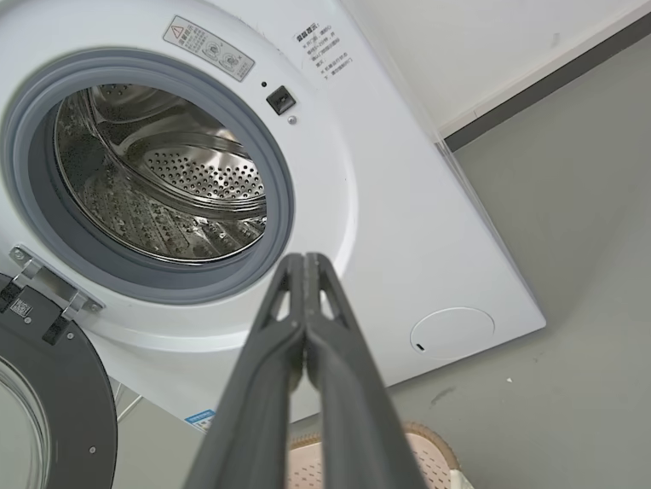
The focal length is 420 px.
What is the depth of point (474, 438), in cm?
56.8
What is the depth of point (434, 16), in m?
0.871
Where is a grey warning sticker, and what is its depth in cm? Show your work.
Location: (209, 49)
Edge pixels: (169, 26), (250, 71)
Apparent size = √((250 - 169)² + (71 - 26)²) = 93 px
True size ≈ 8.3 cm
Distance from the camera = focal length · true size / apparent size = 420 · 8.3 / 93 = 37.5 cm
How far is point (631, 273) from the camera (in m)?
0.574
